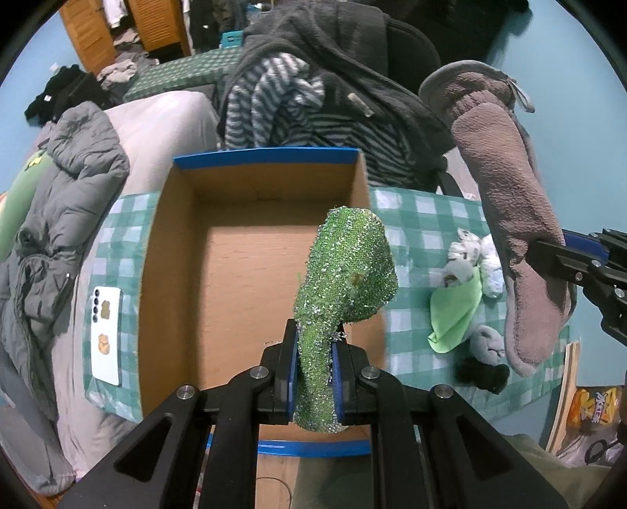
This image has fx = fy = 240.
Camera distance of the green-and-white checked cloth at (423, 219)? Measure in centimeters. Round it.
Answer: 35 cm.
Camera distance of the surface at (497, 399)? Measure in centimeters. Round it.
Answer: 26 cm.
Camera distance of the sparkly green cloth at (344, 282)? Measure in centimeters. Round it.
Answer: 10 cm.
